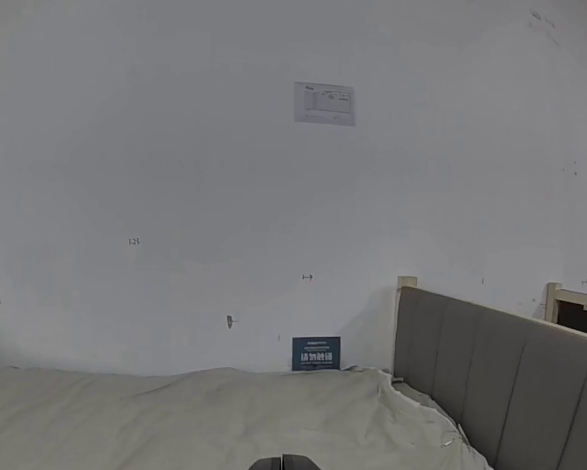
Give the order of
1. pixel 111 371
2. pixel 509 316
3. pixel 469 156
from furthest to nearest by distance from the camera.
pixel 469 156, pixel 111 371, pixel 509 316

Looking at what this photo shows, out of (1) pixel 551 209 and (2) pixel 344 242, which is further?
(1) pixel 551 209

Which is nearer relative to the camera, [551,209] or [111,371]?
[111,371]

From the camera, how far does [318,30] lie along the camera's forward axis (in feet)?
4.120

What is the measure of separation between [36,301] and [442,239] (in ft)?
5.171

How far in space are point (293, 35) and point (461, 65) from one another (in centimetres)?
72.2

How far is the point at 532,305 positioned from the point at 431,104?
980 millimetres

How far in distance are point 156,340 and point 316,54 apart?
47.63 inches

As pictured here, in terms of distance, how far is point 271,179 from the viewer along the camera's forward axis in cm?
120.9

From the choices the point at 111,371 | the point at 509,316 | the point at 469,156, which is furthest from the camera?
the point at 469,156

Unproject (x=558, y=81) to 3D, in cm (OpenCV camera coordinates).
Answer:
(137.5, -89.8, 142.0)

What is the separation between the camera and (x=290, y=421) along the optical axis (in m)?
0.745

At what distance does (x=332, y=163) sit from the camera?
123.8 centimetres

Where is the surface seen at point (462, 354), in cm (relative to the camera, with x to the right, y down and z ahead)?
(39.1, 25.9, 70.6)

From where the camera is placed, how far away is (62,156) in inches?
43.98

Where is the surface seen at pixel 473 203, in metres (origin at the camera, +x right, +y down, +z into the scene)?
(0.726, -0.155, 1.307)

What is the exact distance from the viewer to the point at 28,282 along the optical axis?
107.3 centimetres

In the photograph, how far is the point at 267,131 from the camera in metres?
1.214

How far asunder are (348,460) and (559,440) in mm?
395

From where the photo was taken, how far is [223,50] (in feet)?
3.959

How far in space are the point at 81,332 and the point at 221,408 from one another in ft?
2.186

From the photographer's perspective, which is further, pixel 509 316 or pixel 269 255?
pixel 269 255

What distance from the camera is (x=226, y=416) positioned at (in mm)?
761
